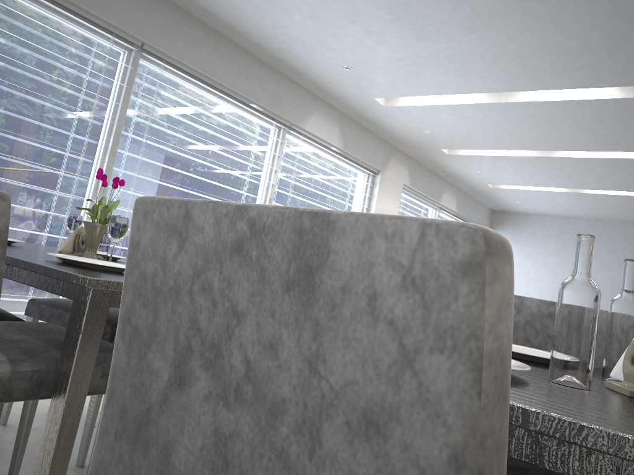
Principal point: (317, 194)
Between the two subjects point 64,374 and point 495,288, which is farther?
point 64,374

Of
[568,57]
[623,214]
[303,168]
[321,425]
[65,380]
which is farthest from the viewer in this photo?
[623,214]

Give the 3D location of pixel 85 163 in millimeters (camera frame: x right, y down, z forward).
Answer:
(-1595, -213, 3765)

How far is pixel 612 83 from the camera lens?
4.06 m

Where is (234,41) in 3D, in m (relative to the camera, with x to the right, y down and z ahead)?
(-0.69, -1.28, 4.59)

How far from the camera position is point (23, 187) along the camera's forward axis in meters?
3.44

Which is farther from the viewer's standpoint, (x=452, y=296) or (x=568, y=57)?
(x=568, y=57)

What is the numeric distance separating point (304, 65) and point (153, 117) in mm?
1413

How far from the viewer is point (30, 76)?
3432 millimetres

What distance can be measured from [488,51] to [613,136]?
6.70 ft

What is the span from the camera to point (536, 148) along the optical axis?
19.5ft

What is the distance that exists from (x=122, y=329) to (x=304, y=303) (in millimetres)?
238

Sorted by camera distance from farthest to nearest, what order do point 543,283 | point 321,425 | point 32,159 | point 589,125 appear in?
1. point 543,283
2. point 589,125
3. point 32,159
4. point 321,425

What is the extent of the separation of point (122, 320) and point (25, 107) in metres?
3.38

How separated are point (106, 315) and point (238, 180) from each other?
394 centimetres

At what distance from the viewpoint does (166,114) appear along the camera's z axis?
4.28 m

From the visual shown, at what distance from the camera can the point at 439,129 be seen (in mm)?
5921

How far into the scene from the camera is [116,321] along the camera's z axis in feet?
5.89

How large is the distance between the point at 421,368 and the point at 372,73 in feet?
15.0

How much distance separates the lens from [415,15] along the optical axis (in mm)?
3594

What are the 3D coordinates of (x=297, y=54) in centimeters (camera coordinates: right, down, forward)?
(-16, -118, 460)

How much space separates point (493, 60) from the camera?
13.3 feet

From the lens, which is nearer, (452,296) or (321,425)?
(452,296)
